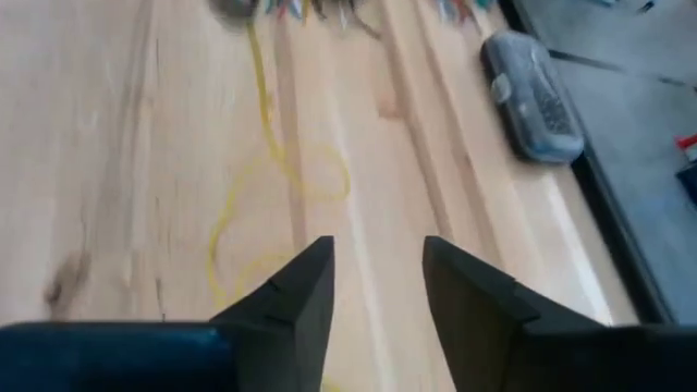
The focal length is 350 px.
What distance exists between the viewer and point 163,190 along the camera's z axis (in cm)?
21.9

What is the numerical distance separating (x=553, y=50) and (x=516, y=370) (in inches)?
102.31

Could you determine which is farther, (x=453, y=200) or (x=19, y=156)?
(x=453, y=200)

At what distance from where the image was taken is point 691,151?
2.193 meters

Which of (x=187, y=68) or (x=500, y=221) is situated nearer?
(x=187, y=68)

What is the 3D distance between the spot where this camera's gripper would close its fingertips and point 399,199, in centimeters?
17.6

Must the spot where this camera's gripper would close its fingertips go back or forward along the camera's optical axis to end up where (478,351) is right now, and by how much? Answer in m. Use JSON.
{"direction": "back", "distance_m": 0.038}

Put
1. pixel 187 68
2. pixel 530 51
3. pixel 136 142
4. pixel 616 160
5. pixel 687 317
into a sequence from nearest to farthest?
pixel 136 142
pixel 187 68
pixel 530 51
pixel 687 317
pixel 616 160

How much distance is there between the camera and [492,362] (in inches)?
2.62

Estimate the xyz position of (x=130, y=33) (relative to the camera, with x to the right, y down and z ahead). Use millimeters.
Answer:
(-159, -118, 255)

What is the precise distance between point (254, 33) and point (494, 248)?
27.3 centimetres

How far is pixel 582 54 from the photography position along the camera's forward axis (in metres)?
2.258

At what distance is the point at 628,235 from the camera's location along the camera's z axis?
34.5cm

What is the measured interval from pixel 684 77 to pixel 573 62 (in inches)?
50.31

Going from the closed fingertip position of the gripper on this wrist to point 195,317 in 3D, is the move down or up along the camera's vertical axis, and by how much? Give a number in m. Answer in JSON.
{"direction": "down", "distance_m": 0.050}

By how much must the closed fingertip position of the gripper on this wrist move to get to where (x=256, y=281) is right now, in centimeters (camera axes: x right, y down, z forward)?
(-6.7, 3.5, 10.8)

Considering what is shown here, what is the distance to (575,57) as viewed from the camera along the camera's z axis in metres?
2.202

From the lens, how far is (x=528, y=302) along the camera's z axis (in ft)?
0.215

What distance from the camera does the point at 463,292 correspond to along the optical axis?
0.255ft

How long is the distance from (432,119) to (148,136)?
0.238 m

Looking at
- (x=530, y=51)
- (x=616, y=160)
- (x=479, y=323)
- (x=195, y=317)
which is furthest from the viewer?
(x=616, y=160)

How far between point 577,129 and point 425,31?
18.9 cm

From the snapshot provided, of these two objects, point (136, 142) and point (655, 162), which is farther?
point (655, 162)

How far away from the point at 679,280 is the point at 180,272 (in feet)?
7.240

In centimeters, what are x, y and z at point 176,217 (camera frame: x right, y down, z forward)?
(-10.5, 1.4, 21.6)

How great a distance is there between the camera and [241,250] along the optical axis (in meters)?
0.221

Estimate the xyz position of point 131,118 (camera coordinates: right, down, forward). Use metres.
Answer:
(-0.142, -0.050, 0.230)
